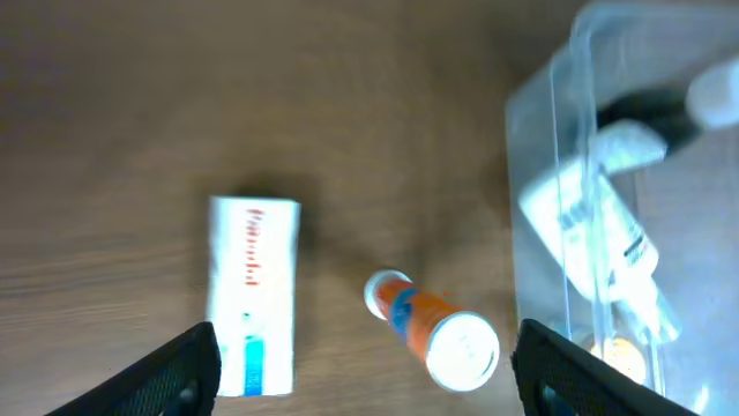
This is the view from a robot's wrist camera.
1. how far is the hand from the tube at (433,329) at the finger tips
49mm
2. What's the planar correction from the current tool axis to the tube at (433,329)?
right 24mm, down 28mm
